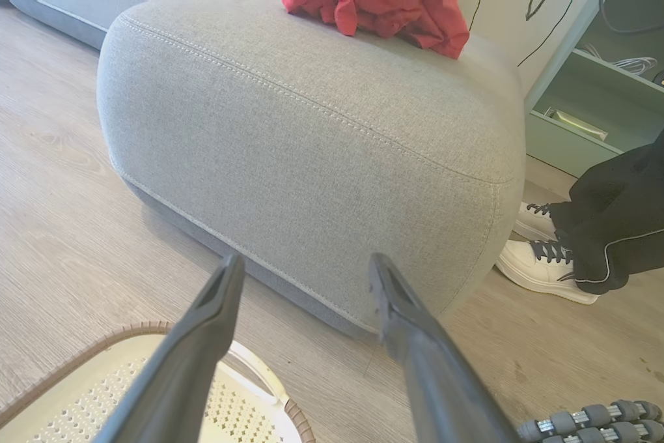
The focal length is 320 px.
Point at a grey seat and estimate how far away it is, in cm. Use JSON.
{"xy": [319, 144], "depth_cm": 31.6}
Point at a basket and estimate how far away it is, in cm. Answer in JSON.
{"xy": [255, 434], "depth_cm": 33.5}
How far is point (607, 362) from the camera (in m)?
0.638
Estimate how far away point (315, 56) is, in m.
0.347
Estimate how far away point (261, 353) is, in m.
0.468
